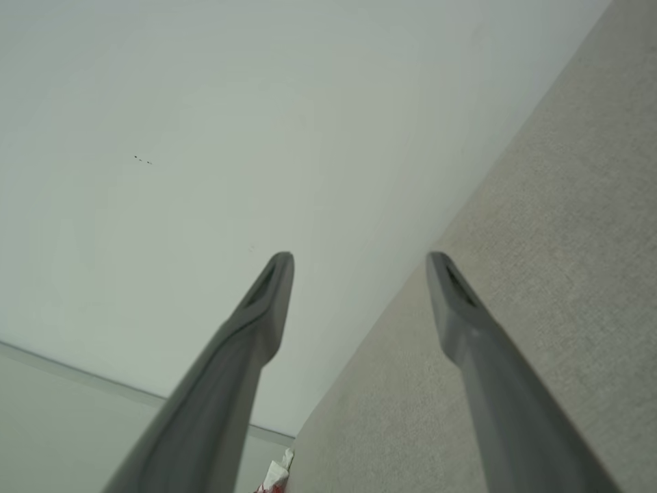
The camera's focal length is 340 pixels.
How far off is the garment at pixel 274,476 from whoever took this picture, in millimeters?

639 millimeters.

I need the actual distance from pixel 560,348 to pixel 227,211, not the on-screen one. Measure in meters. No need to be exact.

0.64 meters.

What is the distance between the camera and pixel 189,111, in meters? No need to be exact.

0.61 meters.

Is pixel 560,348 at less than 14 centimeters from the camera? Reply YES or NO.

NO.

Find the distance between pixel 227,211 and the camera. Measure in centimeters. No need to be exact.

71 centimeters.

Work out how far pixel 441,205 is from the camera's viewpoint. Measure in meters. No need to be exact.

0.63 meters.

